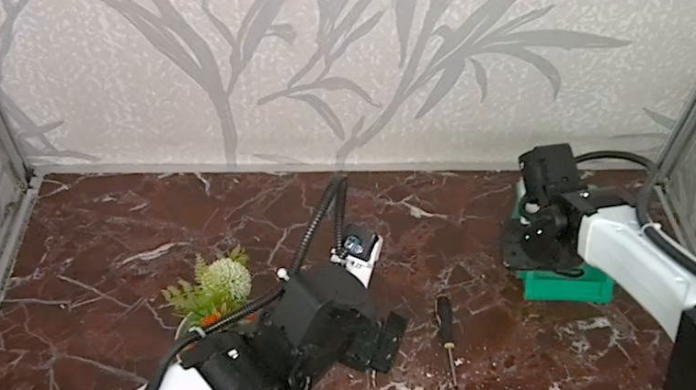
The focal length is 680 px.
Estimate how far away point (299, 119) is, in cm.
120.1
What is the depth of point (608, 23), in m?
1.063
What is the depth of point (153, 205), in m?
1.192
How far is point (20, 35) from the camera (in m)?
1.060
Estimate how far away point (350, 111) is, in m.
1.187
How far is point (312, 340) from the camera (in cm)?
58.5
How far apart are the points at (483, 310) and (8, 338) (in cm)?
72.3
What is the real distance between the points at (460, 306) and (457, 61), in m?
0.400
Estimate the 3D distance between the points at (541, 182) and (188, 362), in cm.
47.4
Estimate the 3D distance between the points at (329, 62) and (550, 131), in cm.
43.2
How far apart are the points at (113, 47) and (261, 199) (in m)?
0.350
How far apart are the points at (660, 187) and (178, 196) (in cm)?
88.2
